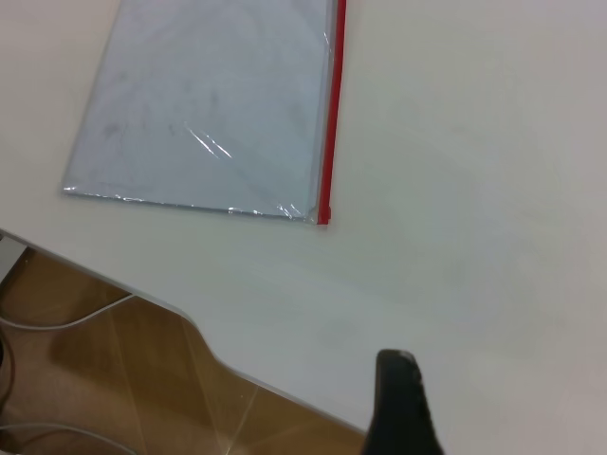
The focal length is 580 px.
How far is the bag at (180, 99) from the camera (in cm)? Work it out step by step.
Real span ~ 23.3 cm
Edge pixels: (91, 92), (336, 112)
Span in the image = sqrt((336 - 91)**2 + (112 - 92)**2) = 246 px
Depth = focal length * real span / span in the image = 580 * 23.3 / 246 = 54.9 cm
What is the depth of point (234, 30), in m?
0.586
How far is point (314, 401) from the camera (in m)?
0.437
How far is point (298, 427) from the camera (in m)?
1.121
